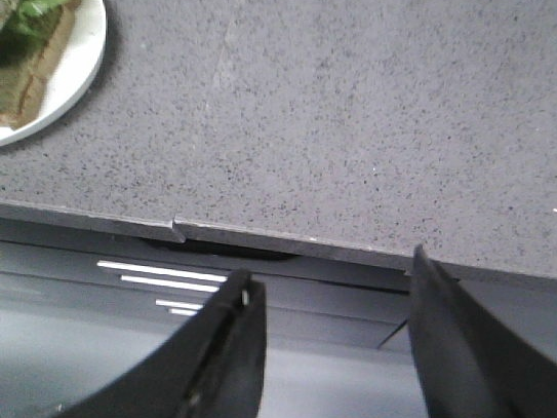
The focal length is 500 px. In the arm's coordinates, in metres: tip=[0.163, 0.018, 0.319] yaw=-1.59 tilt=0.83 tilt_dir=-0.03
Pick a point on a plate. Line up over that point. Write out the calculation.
Plate: pixel (74, 75)
Where the gripper would land: (333, 378)
Offset right in the picture ≈ -0.191 m
Offset up in the picture ≈ 0.210 m
Picture right, in the arm's axes = (cos(yaw), sin(yaw)) = (cos(-1.59), sin(-1.59)) = (-0.019, -1.000)
Picture up, in the arm's axes = (-sin(yaw), cos(yaw)) = (1.000, -0.019)
Move = offset right * picture right + offset up * picture up = -0.191 * (-0.019, -1.000) + 0.210 * (1.000, -0.019) = (0.214, 0.187) m
New position = tip + move = (0.163, 0.018) + (0.214, 0.187) = (0.377, 0.205) m
Length of the move = sqrt(0.214^2 + 0.187^2) = 0.284 m
Lined up to begin with (within 0.02 m)? 0.284 >= 0.02, so no
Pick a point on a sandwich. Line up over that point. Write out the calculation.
Sandwich: pixel (39, 0)
Where the gripper would land: (333, 378)
Offset right in the picture ≈ -0.205 m
Offset up in the picture ≈ 0.245 m
Picture right, in the arm's axes = (cos(yaw), sin(yaw)) = (cos(-1.59), sin(-1.59)) = (-0.019, -1.000)
Picture up, in the arm's axes = (-sin(yaw), cos(yaw)) = (1.000, -0.019)
Move = offset right * picture right + offset up * picture up = -0.205 * (-0.019, -1.000) + 0.245 * (1.000, -0.019) = (0.249, 0.200) m
New position = tip + move = (0.163, 0.018) + (0.249, 0.200) = (0.412, 0.218) m
Length of the move = sqrt(0.249^2 + 0.200^2) = 0.319 m
Lined up to begin with (within 0.02 m)? 0.319 >= 0.02, so no
